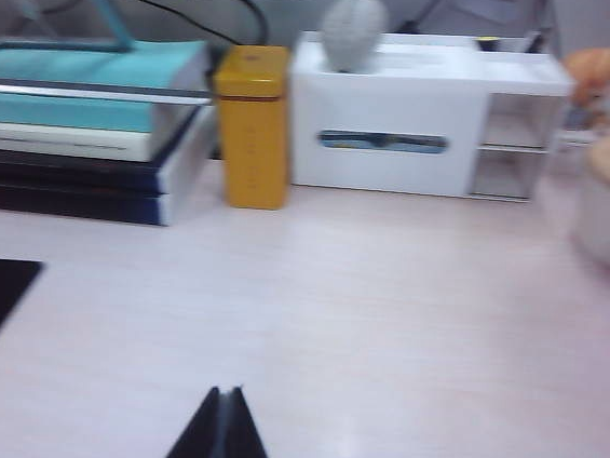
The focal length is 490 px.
Comparing the books at [48, 125] with the yellow tin at [251, 125], the fingertips are nearer to the yellow tin.
The lateral shift required before the jaws line up with the white box at [427, 120] is 14.2cm right.
The forward offset of the white box at [427, 120] from the gripper's fingertips along the tool axis is 35.5cm.
